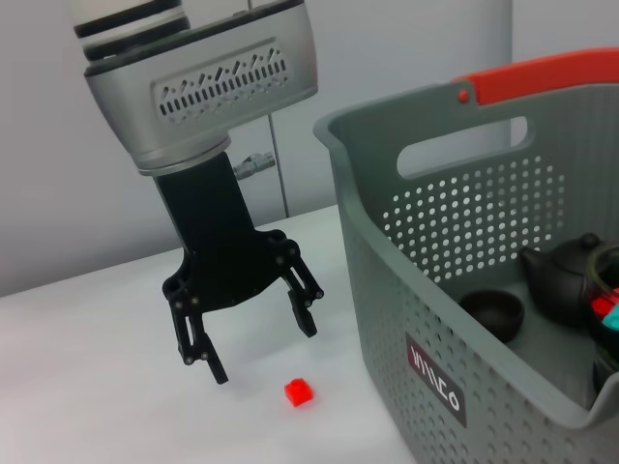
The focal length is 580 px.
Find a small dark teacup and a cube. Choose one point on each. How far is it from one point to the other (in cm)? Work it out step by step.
Small dark teacup: pixel (490, 310), depth ≈ 46.4 cm
Cube: pixel (299, 392), depth ≈ 42.7 cm
Difference in the image plane ≈ 16.0 cm
Depth difference = 46.4 − 42.7 = 3.7 cm
Distance = √(difference in the image plane² + depth difference²) = √(16.0² + 3.7²) = 16.4 cm
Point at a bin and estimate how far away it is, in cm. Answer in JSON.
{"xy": [456, 289], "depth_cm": 49.2}
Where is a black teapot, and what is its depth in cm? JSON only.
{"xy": [571, 266], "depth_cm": 44.6}
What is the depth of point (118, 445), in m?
0.42
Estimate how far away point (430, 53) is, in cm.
70.0
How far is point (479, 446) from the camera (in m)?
0.26
